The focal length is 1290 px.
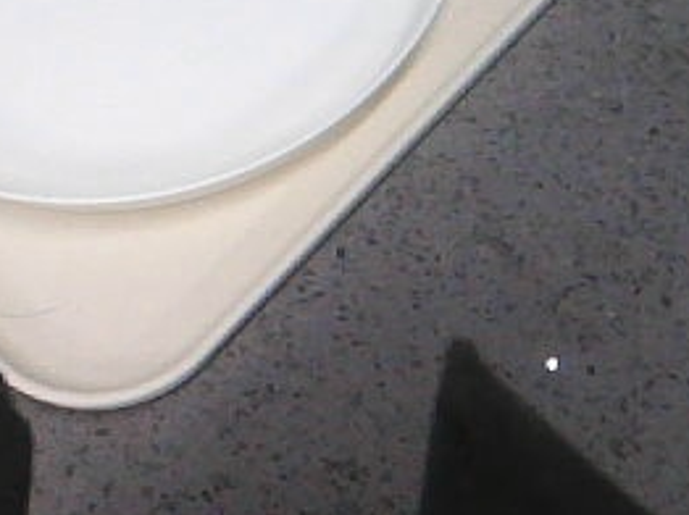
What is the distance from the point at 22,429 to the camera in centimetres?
11.9

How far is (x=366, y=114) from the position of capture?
0.323 m

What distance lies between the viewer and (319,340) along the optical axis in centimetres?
30.0

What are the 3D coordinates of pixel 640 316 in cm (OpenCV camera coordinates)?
(6.7, 1.3, 30.2)

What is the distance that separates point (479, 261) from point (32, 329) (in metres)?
0.107

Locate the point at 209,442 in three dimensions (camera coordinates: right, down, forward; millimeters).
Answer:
(-30, 41, 290)

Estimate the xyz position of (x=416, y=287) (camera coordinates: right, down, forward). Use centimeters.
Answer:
(1.7, 0.7, 30.6)

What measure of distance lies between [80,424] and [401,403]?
7.3 centimetres

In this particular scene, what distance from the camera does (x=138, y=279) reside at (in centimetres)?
30.5

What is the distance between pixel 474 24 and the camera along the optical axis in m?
0.335

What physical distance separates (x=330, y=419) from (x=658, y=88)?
11.8cm

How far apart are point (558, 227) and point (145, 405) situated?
0.347ft

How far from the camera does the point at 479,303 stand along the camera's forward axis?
0.304 metres

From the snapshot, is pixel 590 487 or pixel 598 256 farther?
pixel 598 256

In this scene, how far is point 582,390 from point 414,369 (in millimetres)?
37

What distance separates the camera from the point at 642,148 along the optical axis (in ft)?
1.051

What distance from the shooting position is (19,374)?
0.954ft

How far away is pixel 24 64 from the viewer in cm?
33.0

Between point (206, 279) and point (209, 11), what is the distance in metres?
0.077
